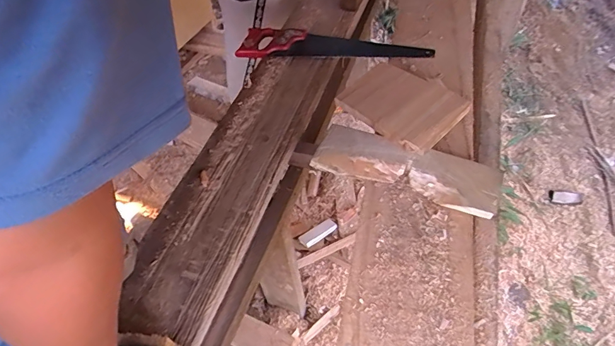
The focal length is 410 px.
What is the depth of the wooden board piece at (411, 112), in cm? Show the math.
Opposite edges: (359, 77), (450, 130)
Physical span ≈ 18.8 cm
Span in the image = √((450 − 359)² + (130 − 77)²) = 105 px
Depth = focal length × physical span / span in the image = 410 × 18.8 / 105 = 73.4 cm
